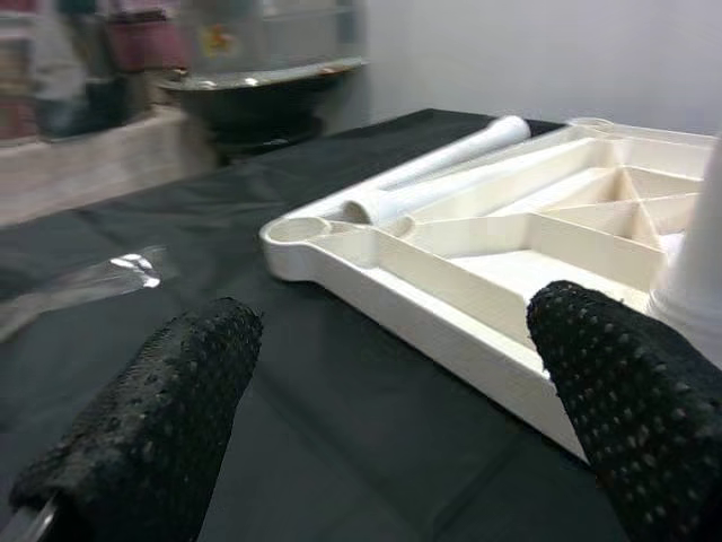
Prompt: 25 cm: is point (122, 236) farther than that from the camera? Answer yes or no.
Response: Yes.

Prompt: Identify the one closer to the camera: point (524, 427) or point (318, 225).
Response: point (524, 427)

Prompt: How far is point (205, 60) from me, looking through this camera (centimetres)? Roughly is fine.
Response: 89

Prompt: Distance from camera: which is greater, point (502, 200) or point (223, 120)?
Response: point (223, 120)

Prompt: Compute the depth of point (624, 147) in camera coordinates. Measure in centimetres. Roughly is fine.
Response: 55

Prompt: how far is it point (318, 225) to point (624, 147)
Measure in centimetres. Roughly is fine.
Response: 41

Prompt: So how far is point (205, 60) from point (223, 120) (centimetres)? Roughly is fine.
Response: 13

